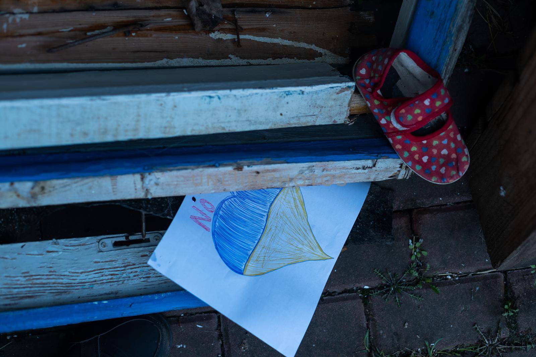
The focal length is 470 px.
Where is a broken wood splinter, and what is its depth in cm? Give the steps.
Pixel: (97, 37)
Edges: (47, 51), (146, 24)
Size in the image = √((146 − 47)² + (51 − 24)²) = 103 px
Real size ≈ 11.5 cm
Distance from the camera = focal length × real size ÷ size in the image = 470 × 11.5 ÷ 103 = 52.5 cm
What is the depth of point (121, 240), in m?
0.587
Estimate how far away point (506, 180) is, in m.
0.553
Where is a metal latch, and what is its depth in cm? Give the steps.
Pixel: (129, 241)
Edges: (98, 246), (161, 237)
Size in the image = √((161 − 98)² + (246 − 237)²) = 64 px
Real size ≈ 8.1 cm
Distance from the camera = focal length × real size ÷ size in the image = 470 × 8.1 ÷ 64 = 59.5 cm
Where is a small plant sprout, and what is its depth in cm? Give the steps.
Pixel: (403, 283)
Edges: (371, 292), (432, 279)
Size in the image = √((432 − 371)² + (292 − 279)²) = 62 px
Real size ≈ 9.5 cm
Distance from the camera = focal length × real size ÷ size in the image = 470 × 9.5 ÷ 62 = 72.0 cm
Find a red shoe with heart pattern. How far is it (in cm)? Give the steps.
Pixel: (413, 112)
Edges: (374, 50), (456, 180)
Size in the image = √((456 − 374)² + (180 − 50)²) = 154 px
Real size ≈ 17.6 cm
Distance from the camera = focal length × real size ÷ size in the image = 470 × 17.6 ÷ 154 = 53.7 cm
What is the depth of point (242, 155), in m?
0.513
